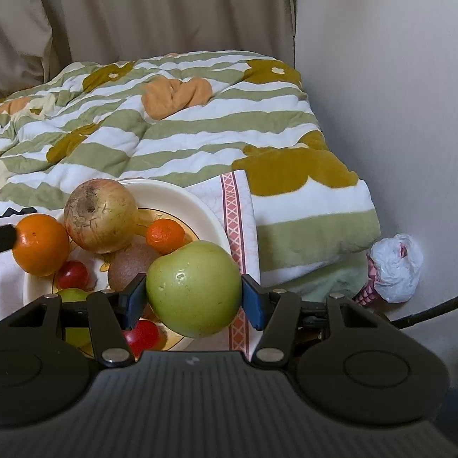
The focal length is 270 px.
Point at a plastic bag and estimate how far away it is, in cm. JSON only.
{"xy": [398, 256], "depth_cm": 45.5}
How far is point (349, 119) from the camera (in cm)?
67.9
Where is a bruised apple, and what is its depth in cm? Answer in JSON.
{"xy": [100, 210], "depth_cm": 21.9}
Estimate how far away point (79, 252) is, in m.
0.261
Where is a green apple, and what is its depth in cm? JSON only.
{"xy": [192, 285], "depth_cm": 11.3}
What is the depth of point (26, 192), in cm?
61.1
